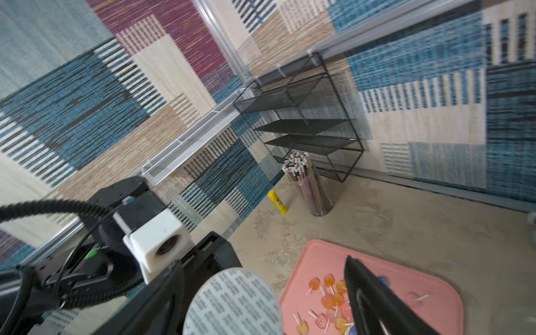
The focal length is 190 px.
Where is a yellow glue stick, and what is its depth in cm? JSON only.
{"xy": [272, 196], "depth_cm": 64.5}
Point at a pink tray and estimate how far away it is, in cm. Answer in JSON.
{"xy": [322, 258], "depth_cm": 48.0}
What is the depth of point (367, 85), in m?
0.45
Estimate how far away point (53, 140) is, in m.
0.52
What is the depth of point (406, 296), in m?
0.34
